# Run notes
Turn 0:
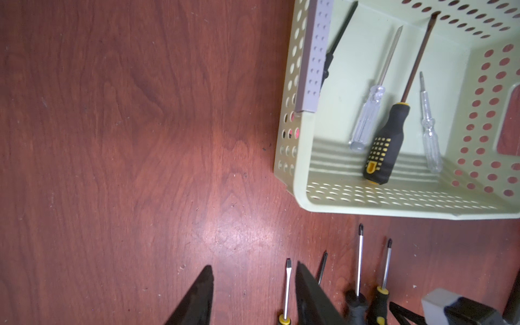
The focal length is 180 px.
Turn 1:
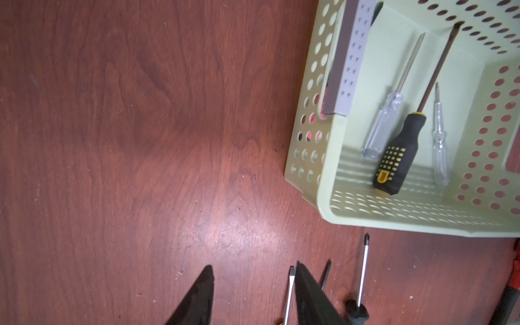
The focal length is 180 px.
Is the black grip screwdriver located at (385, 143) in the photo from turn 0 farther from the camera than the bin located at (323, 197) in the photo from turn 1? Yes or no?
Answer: yes
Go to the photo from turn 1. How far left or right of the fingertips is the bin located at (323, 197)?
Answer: 43 mm to the right
